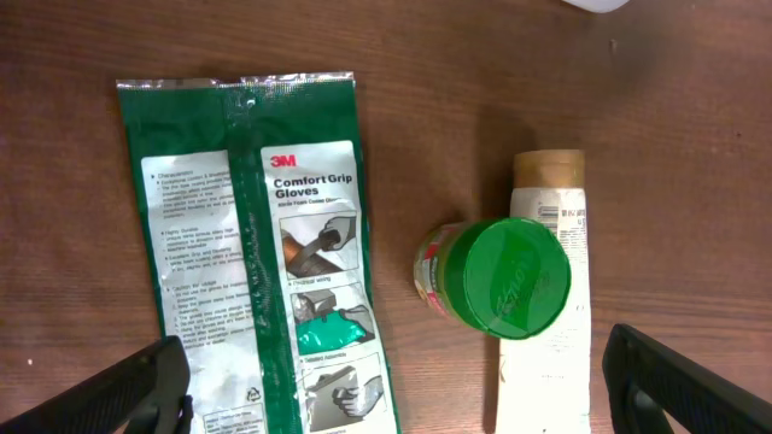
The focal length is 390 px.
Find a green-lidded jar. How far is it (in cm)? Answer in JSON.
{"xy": [491, 270], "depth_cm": 20.4}
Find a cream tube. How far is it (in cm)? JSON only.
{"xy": [545, 361], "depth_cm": 27.4}
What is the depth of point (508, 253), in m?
0.208
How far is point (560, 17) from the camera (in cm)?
33.1
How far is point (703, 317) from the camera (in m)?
0.345
